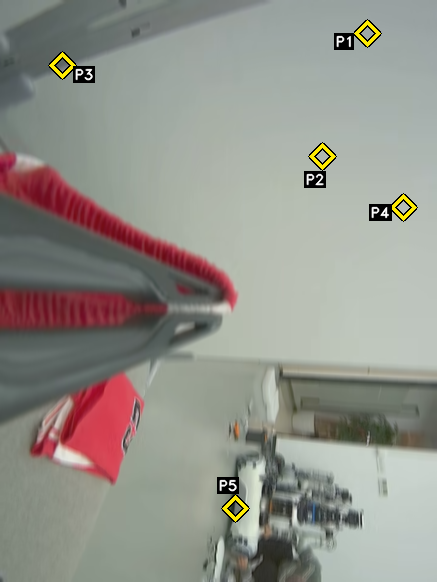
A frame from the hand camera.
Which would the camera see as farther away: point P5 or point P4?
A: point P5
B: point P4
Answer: A
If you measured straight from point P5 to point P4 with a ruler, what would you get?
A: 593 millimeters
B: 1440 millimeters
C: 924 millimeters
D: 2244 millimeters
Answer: D
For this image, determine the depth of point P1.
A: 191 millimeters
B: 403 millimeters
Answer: B
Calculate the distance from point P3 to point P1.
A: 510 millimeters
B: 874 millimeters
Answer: A
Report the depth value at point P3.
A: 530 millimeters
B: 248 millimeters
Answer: A
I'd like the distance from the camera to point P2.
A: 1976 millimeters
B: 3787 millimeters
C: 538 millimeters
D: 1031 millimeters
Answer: C
